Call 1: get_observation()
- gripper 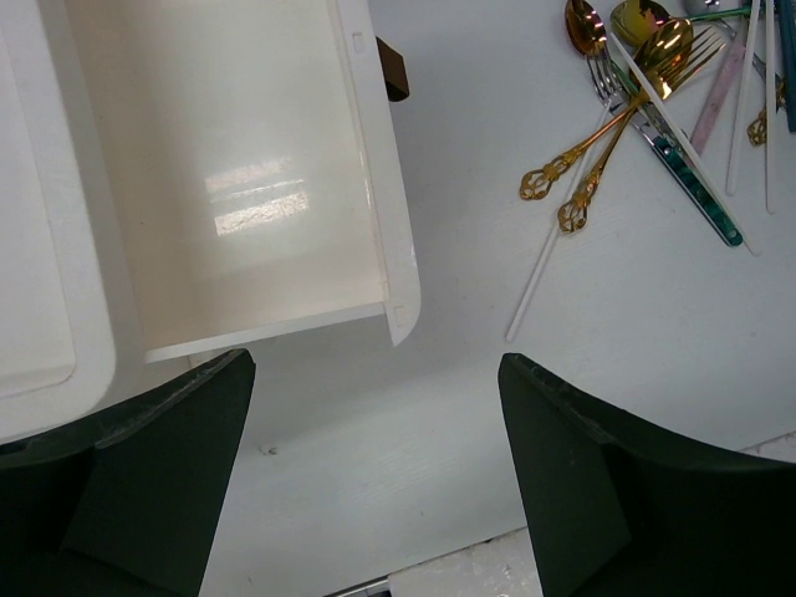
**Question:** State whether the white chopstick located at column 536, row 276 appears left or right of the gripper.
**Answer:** I'm going with right.

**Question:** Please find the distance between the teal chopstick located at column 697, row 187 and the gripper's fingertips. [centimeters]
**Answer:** Around 40.7 cm to the teal chopstick located at column 697, row 187.

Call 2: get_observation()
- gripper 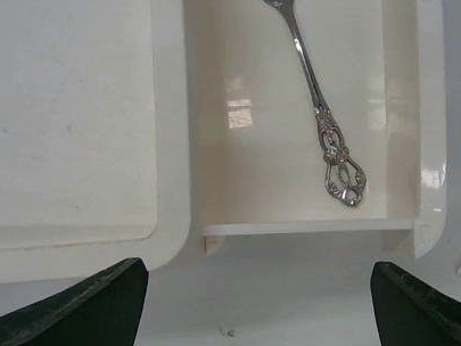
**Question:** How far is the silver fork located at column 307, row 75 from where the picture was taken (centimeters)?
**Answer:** Somewhere near 28.2 cm.

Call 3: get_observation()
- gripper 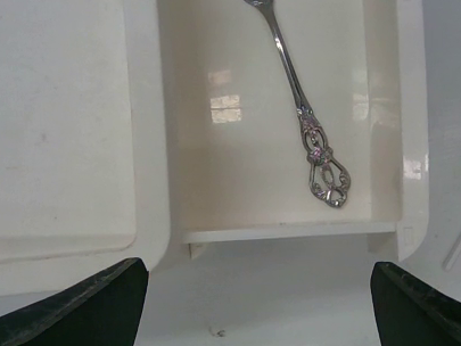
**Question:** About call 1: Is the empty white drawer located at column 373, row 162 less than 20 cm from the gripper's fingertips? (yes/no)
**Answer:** Yes.

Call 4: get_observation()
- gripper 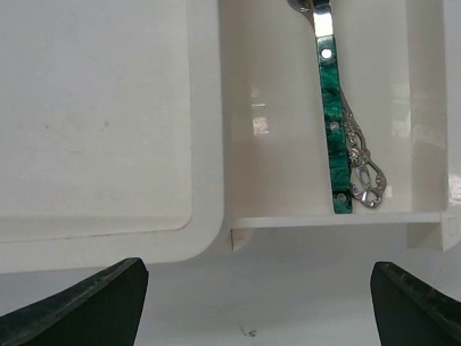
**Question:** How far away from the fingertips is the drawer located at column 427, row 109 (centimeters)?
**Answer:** The gap is 16.3 cm.

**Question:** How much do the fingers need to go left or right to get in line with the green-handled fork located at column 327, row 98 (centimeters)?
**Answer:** It comes to 3.8 cm to the right.

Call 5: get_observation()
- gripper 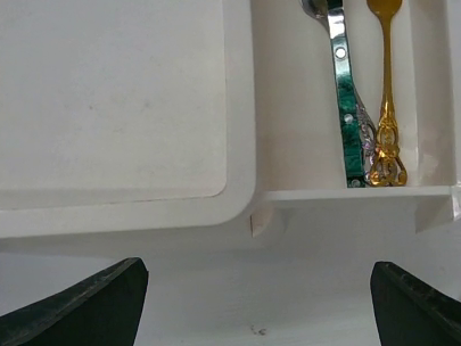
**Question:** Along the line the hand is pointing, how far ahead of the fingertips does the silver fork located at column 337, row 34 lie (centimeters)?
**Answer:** Estimated 21.9 cm.

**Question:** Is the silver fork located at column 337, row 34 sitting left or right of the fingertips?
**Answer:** Easy: right.

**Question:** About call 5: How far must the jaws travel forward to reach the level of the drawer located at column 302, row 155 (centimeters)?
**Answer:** Approximately 15.4 cm.

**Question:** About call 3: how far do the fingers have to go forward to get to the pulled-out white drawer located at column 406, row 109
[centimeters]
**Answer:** 10.1 cm more.

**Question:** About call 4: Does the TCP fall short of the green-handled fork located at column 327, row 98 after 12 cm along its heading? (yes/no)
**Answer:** Yes.

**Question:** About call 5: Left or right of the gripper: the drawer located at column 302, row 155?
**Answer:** Right, as far as I can tell.

